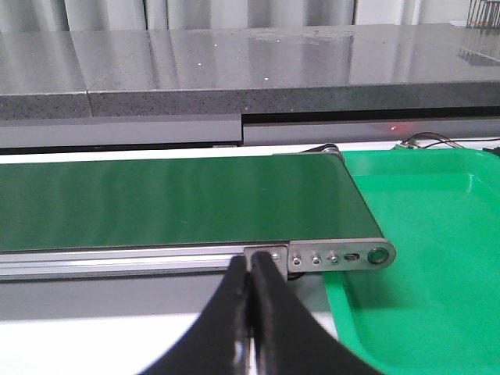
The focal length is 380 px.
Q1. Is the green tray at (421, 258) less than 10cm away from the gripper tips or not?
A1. Nope.

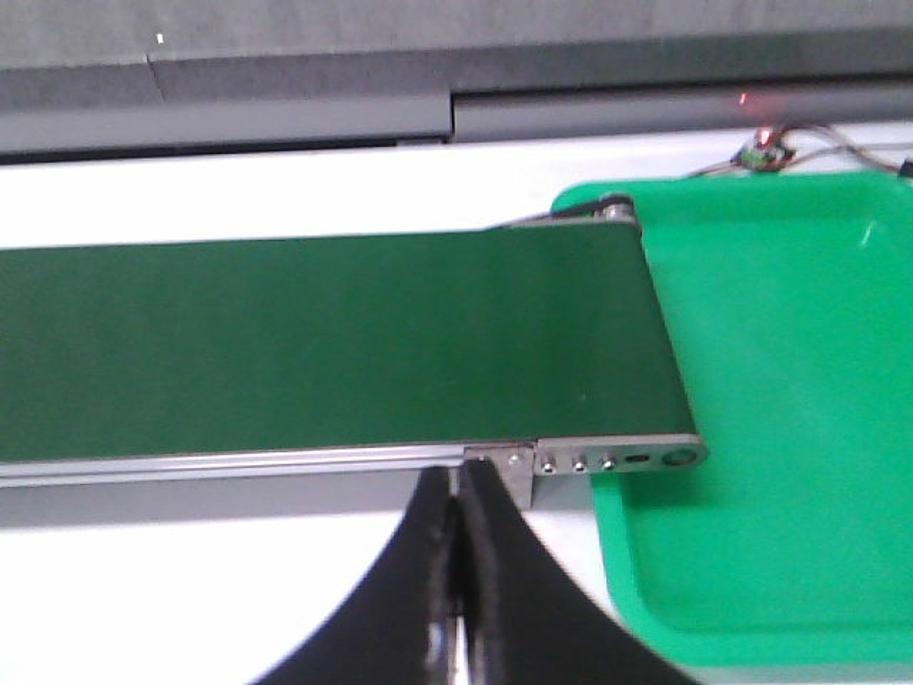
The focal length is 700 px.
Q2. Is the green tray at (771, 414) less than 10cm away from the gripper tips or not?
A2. Nope.

